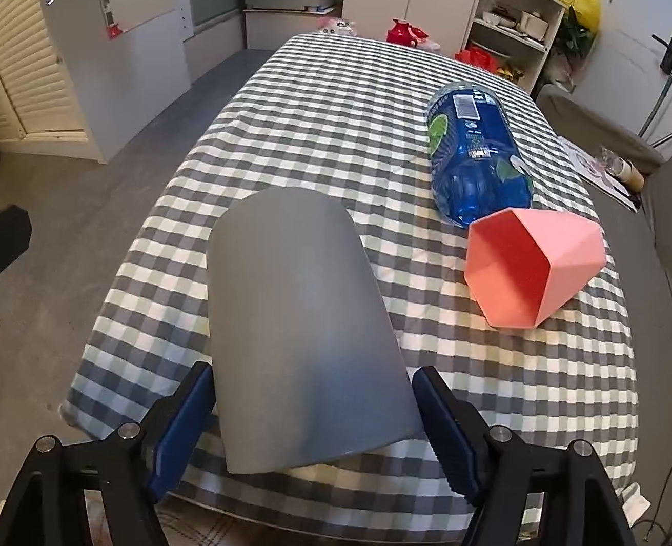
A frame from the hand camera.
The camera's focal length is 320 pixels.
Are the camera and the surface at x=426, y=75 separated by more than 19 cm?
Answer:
Yes.
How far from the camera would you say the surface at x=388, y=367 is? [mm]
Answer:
That's 92 mm.
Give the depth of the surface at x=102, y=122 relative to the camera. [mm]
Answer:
Looks like 819 mm.
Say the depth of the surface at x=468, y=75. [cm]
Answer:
The depth is 37.9 cm.
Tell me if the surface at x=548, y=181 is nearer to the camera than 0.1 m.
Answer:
No.
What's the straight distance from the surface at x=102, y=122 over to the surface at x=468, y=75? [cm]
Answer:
Best guess: 116.0 cm.
